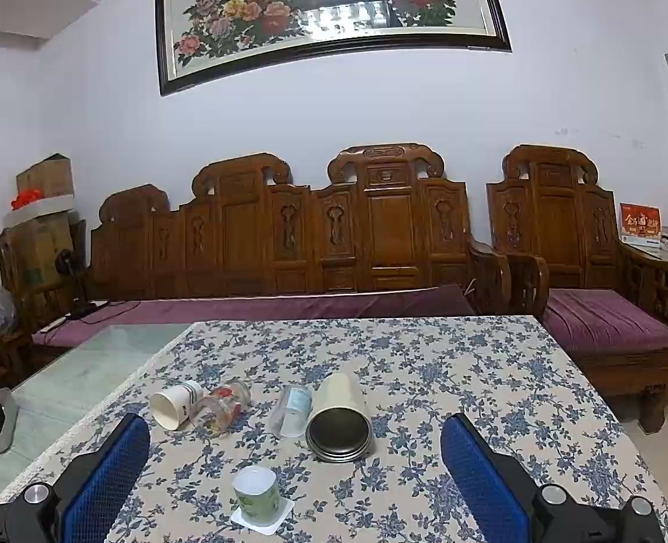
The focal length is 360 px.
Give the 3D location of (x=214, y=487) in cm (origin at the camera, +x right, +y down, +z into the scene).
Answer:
(-15.5, 28.4, 39.8)

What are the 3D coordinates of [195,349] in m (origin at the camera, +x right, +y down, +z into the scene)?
(-0.347, 0.192, 0.843)

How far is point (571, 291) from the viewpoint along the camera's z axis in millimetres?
1319

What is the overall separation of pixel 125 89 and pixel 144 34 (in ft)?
1.222

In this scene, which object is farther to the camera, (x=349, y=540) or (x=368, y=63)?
(x=368, y=63)

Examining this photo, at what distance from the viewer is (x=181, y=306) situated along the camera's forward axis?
1599 mm

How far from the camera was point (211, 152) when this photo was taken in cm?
171.4

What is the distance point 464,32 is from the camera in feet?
4.484

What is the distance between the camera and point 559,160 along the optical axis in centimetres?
139.8

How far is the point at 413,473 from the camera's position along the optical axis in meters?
0.411

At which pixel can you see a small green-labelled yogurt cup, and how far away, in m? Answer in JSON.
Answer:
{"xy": [256, 495], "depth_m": 0.325}

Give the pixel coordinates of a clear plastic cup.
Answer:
[292, 410]

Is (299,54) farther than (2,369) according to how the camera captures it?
Yes

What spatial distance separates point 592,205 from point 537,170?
32.3 cm

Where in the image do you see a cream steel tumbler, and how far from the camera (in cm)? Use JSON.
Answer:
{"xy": [340, 418], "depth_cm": 47.6}

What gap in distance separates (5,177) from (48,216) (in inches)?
24.25

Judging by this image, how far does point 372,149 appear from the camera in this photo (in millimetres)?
1570

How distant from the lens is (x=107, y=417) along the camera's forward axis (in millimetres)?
552

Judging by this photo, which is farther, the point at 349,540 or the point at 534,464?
the point at 534,464

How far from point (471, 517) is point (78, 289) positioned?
2182 mm

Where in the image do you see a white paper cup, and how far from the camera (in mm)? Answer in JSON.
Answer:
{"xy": [174, 402], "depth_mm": 519}
